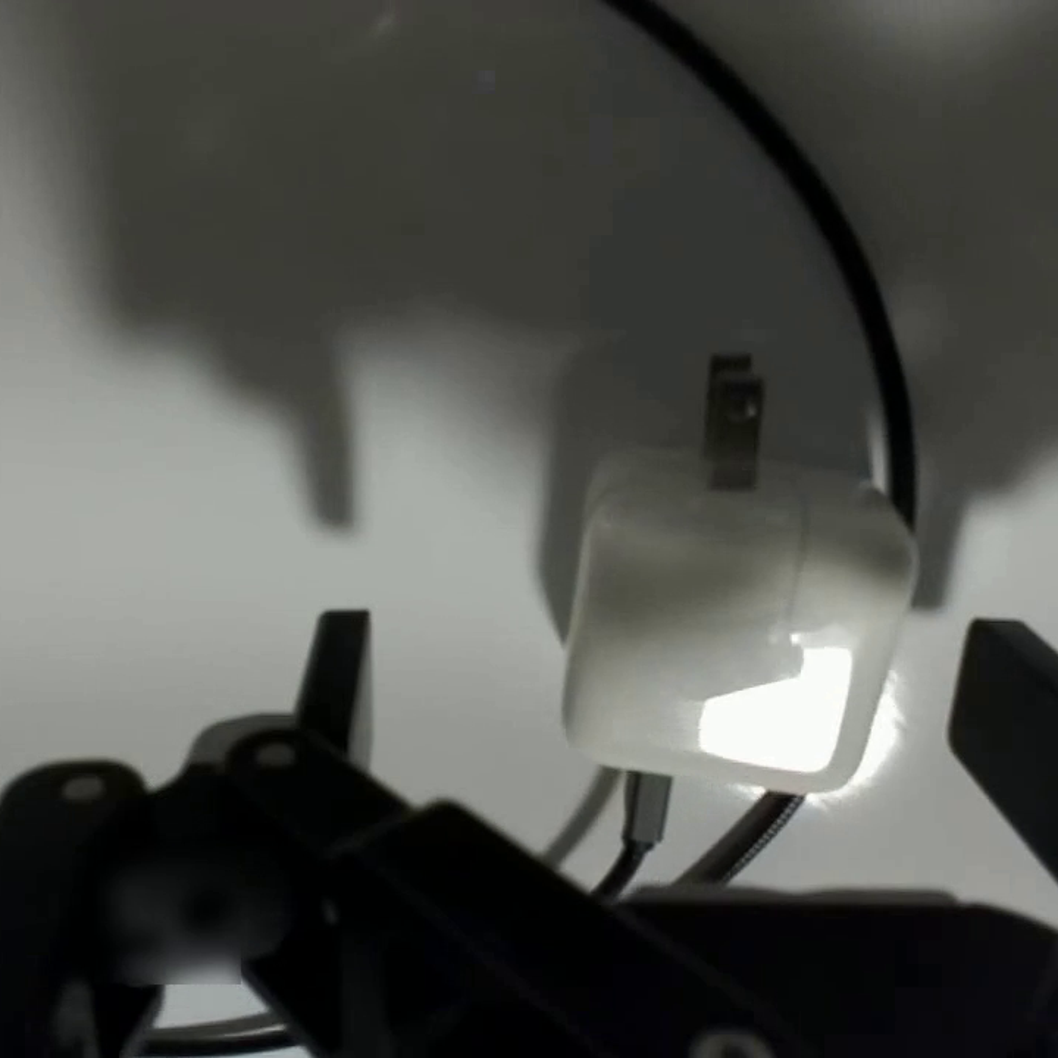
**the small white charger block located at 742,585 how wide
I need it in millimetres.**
Approx. 45 mm.

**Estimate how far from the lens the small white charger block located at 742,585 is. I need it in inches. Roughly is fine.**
Approx. 6 in.

